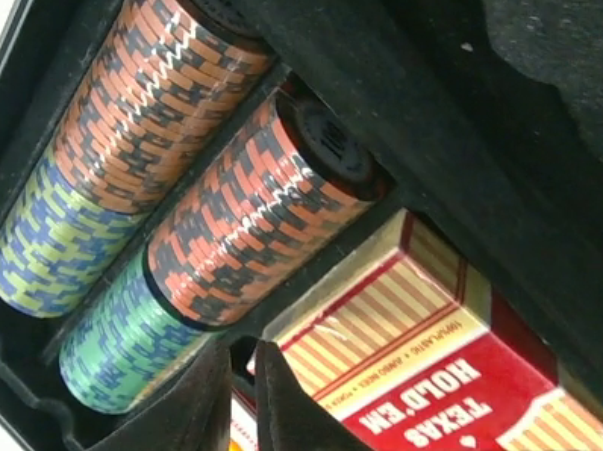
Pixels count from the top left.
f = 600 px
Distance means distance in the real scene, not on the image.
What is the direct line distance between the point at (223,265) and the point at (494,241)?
7.8 centimetres.
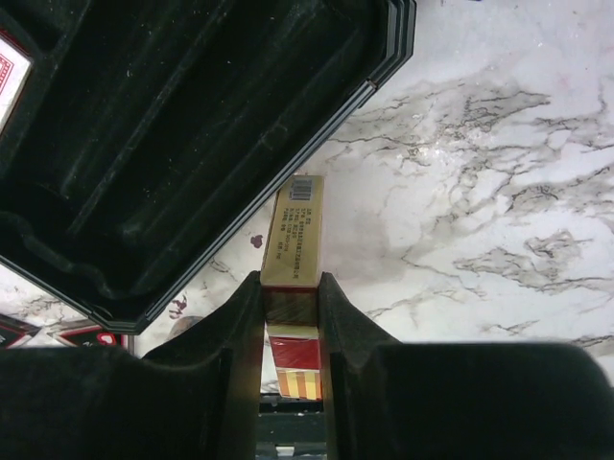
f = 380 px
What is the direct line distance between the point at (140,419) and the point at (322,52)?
15.0 centimetres.
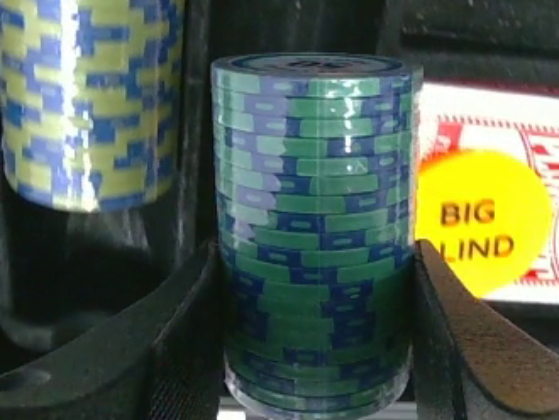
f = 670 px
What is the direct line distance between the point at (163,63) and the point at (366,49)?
4.9 centimetres.
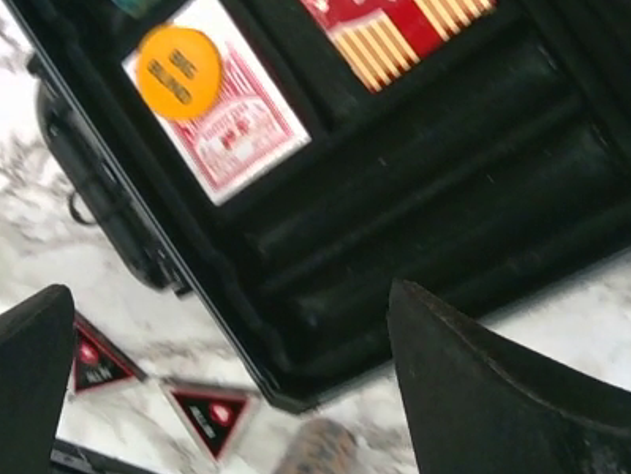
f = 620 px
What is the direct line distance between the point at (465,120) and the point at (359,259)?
8.7 centimetres.
